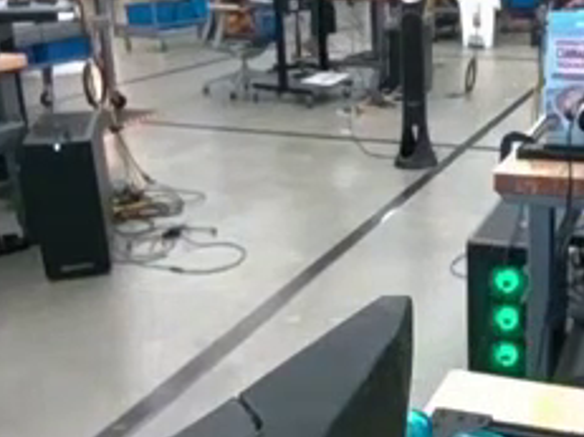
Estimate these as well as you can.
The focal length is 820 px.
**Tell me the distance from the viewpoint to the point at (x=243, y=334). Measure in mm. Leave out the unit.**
2988

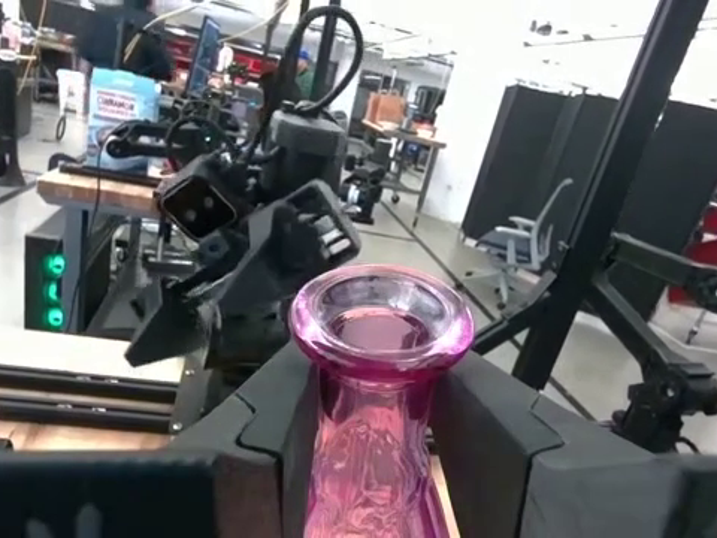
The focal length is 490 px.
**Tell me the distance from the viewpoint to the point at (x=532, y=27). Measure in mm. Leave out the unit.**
5227

